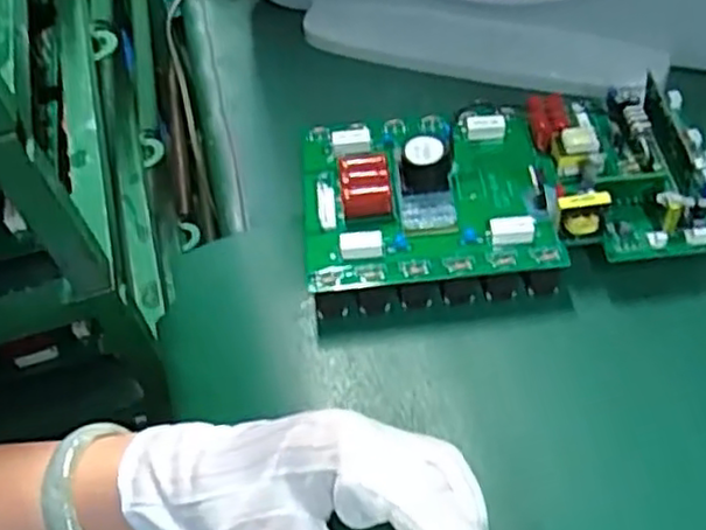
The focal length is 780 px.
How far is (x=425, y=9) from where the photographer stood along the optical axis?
545mm

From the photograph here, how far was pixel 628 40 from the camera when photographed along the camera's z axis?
50.1 centimetres

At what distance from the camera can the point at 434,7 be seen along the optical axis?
21.29 inches

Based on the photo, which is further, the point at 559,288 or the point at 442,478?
the point at 559,288

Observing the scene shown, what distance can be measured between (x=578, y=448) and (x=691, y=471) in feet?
0.167

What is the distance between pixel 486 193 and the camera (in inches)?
16.94

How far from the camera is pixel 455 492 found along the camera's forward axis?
302 mm

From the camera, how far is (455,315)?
1.366ft

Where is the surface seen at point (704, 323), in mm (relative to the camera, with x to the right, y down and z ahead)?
(180, 30, 389)

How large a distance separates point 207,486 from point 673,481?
0.689 feet

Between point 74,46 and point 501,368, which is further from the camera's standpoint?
point 74,46

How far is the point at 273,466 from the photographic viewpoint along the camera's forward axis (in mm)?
296

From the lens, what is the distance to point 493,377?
0.394m

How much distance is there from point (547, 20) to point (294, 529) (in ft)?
1.238

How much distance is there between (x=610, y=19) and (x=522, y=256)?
20.0cm

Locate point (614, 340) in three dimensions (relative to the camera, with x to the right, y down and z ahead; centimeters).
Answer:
(13.5, 3.9, 39.5)

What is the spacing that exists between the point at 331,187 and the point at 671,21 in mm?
244

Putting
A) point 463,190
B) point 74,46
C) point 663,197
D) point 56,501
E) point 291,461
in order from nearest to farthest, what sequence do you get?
point 291,461
point 56,501
point 663,197
point 463,190
point 74,46

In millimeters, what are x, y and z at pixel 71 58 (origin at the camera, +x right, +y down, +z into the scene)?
(-208, -153, 584)

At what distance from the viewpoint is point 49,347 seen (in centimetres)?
53.5

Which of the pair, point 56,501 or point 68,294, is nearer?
point 56,501

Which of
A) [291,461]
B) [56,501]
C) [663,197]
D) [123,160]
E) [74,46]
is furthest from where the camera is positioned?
[123,160]
